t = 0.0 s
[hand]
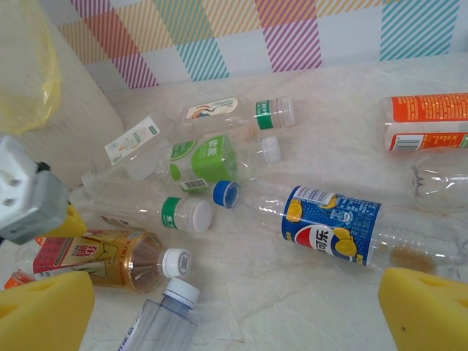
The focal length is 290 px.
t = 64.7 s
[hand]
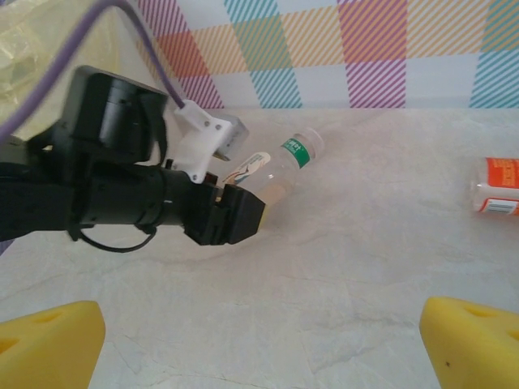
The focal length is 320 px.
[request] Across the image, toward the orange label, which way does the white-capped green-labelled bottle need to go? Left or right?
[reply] Right
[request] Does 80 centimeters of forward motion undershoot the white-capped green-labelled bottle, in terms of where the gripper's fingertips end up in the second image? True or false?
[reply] False
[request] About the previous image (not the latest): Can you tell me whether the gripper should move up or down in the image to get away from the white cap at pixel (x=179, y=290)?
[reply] Up
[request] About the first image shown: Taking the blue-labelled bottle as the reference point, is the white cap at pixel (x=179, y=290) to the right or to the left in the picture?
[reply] Left
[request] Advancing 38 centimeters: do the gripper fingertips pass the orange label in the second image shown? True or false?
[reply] True
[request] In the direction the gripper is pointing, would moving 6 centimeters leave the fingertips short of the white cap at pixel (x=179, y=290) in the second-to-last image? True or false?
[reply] True
